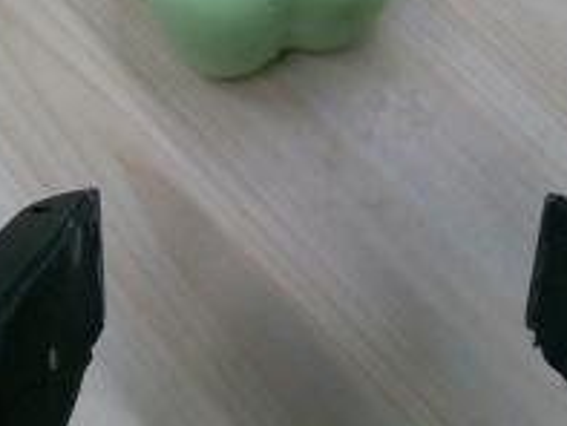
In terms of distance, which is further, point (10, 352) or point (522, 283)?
point (522, 283)

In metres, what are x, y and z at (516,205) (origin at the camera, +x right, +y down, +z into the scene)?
(0.051, -0.002, 0.141)

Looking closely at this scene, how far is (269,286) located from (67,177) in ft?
0.166

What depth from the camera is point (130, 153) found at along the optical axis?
5.45 inches

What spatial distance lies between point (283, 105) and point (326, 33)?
0.81 inches

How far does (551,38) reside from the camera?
0.489 feet

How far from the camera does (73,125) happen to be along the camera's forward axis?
139mm

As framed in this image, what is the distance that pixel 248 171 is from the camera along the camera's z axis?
0.139 metres

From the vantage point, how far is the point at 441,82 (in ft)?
0.477

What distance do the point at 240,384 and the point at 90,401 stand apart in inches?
1.21

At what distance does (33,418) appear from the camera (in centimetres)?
7.0

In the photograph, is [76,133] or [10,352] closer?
[10,352]

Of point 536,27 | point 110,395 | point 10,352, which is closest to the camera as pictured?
point 10,352

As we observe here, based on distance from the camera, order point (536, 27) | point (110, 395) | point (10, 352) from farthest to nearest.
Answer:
point (536, 27), point (110, 395), point (10, 352)

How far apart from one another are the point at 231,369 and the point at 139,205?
0.132 ft

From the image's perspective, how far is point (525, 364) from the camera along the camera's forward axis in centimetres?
13.5

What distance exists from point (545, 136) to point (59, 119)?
111 mm

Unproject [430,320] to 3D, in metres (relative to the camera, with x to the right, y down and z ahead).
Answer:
(0.031, 0.023, 0.135)

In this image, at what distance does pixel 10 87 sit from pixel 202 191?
0.168 ft

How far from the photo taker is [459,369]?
5.27 inches

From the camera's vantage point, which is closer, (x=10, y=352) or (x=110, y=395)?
(x=10, y=352)

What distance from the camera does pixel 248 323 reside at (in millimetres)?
133

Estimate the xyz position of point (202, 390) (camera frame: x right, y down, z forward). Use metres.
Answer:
(-0.017, 0.036, 0.130)
